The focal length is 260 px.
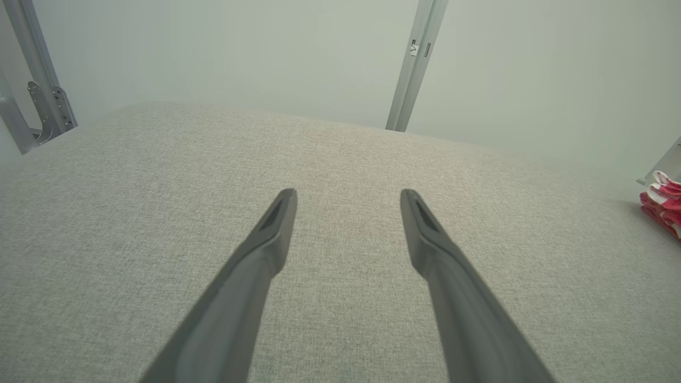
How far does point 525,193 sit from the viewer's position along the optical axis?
1.137 ft

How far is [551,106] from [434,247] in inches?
37.70

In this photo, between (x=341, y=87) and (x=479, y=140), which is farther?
(x=479, y=140)

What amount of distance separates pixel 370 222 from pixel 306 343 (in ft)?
0.402

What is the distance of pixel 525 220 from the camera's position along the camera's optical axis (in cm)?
29.6

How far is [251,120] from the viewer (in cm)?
41.6

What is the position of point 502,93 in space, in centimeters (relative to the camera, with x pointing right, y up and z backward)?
(47.7, 26.2, -75.1)

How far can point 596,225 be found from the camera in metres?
0.315

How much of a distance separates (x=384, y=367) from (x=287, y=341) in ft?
0.215

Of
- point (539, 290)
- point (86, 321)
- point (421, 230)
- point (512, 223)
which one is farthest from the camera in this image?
point (512, 223)

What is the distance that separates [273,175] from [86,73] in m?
0.843

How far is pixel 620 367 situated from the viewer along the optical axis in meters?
0.182

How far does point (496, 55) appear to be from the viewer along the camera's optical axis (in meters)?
0.691

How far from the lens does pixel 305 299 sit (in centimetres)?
18.7

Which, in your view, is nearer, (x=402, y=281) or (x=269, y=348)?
(x=269, y=348)

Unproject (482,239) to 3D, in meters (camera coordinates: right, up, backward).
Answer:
(0.143, -0.058, -0.259)

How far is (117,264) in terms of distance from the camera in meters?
0.184

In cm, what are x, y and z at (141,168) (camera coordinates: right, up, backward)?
(-21.3, 1.5, -27.1)

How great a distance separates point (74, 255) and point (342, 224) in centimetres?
21.2

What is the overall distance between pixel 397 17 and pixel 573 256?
2.051ft

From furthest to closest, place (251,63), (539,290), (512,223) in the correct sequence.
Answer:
1. (251,63)
2. (512,223)
3. (539,290)

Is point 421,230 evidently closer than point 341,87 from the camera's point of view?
Yes

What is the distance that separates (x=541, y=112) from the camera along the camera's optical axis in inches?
30.71
